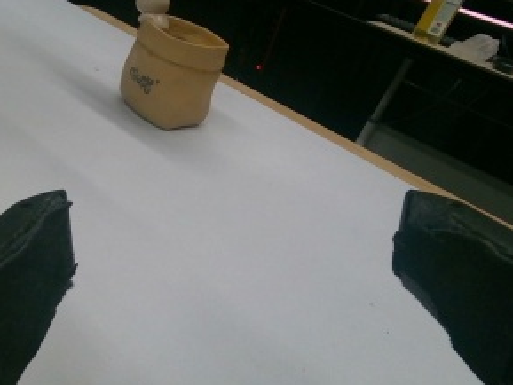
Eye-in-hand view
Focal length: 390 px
The tan cup width (cm)? Roughly is fine.
8 centimetres
